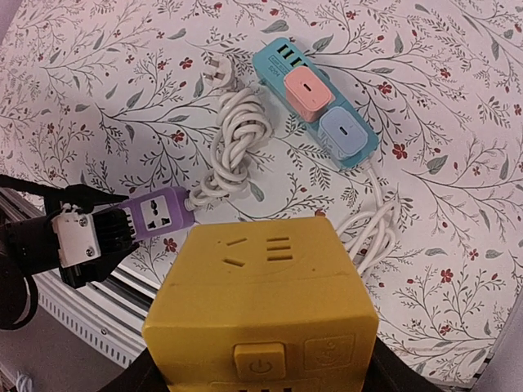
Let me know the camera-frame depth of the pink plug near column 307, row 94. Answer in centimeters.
22.8
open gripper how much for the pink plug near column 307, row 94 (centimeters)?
4.5
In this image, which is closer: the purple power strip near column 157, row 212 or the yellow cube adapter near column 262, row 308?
yellow cube adapter
